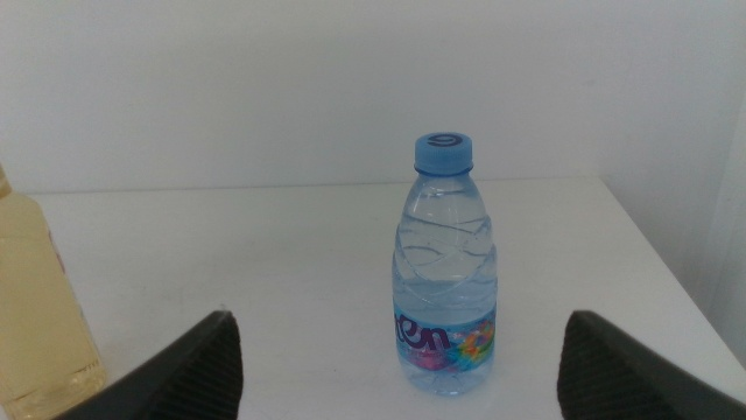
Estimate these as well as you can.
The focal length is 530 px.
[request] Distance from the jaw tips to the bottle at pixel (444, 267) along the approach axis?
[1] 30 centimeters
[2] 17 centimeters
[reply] [2] 17 centimeters
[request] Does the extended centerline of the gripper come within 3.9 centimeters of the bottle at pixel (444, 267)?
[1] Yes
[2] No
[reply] [2] No
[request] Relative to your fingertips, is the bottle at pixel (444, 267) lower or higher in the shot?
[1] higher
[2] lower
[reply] [1] higher
